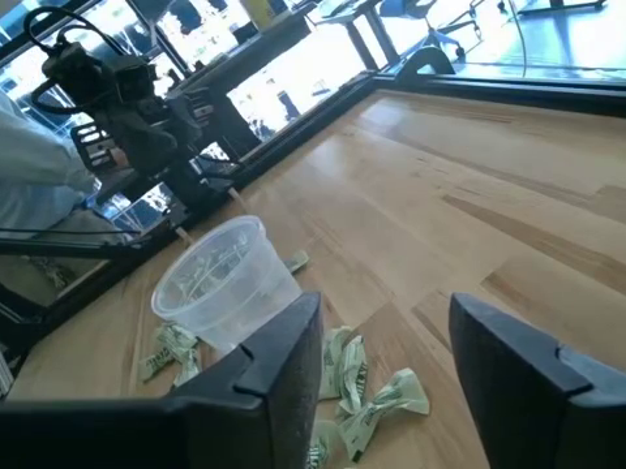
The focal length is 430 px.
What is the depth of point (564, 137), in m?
0.357
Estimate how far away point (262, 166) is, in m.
0.722
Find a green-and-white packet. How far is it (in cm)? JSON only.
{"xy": [403, 396], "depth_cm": 23.9}
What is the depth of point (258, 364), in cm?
6.9
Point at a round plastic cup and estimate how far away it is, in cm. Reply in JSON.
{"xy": [235, 287], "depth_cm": 28.3}
